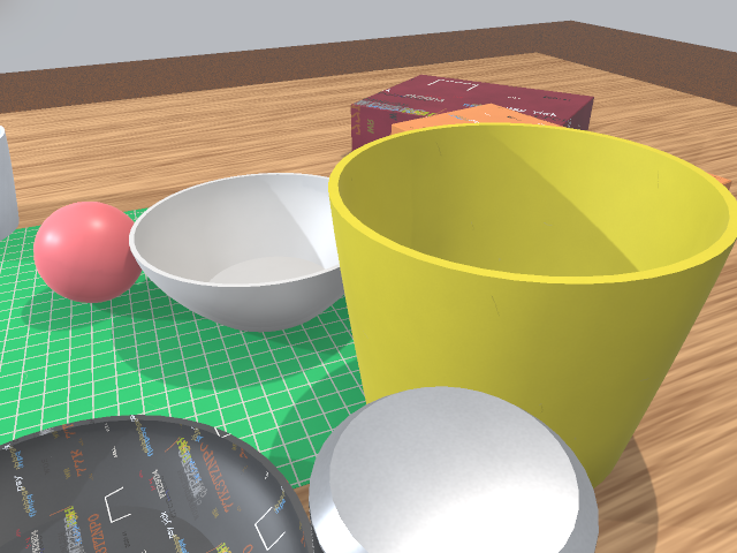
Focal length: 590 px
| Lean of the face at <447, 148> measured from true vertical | 5° |
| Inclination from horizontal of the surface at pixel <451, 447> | 0° |
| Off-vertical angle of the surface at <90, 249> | 28° |
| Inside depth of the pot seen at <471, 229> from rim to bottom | 12.3 centimetres |
